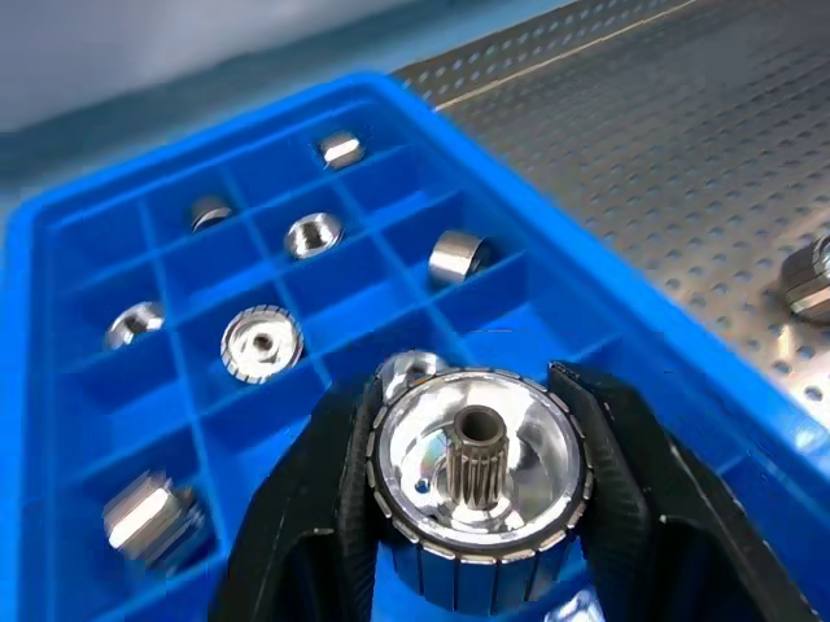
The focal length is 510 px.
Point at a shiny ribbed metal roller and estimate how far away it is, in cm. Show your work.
Location: (480, 465)
Edges: (388, 517), (588, 456)
Size in the image = sqrt((588 - 388)^2 + (517 - 456)^2) = 209 px
True size ≈ 3.1 cm
Distance = focal length * true size / size in the image = 510 * 3.1 / 209 = 7.6 cm
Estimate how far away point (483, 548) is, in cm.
7.0
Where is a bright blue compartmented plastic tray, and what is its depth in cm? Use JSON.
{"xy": [96, 417], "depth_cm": 21.8}
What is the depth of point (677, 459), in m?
0.068
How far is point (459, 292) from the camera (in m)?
0.215
